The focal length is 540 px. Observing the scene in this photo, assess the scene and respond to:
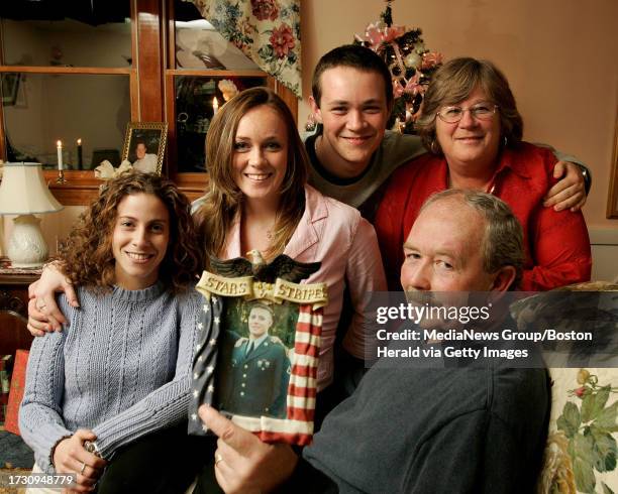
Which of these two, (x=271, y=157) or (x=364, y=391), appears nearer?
(x=364, y=391)

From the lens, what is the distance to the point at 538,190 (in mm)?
1522

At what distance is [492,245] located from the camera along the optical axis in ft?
3.47

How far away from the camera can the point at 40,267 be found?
262cm

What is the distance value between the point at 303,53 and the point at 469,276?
7.49 ft

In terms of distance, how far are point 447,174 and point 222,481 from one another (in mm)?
1112

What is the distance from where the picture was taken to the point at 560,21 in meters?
3.00

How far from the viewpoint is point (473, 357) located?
101 centimetres

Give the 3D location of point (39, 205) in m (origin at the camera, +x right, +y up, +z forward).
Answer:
(-1.30, 0.20, 2.62)

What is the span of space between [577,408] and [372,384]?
15.0 inches

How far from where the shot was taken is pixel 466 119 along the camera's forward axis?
150cm

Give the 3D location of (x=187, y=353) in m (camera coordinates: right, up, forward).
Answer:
(-0.30, -0.27, 1.35)

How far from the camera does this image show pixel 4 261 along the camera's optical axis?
2750mm

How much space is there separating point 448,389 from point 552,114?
2.62 meters

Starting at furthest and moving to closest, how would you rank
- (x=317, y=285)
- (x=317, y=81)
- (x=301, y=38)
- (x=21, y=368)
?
(x=301, y=38), (x=21, y=368), (x=317, y=81), (x=317, y=285)

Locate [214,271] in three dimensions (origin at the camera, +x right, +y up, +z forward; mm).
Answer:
(-166, -43, 953)

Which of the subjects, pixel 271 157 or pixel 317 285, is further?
pixel 271 157

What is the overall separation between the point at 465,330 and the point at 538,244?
0.61m

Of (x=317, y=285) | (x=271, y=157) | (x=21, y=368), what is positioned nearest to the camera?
(x=317, y=285)

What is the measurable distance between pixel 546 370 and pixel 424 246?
35 cm

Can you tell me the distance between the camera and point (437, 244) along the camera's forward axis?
1060mm

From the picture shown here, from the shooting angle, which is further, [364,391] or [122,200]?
[122,200]

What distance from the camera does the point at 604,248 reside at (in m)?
3.19
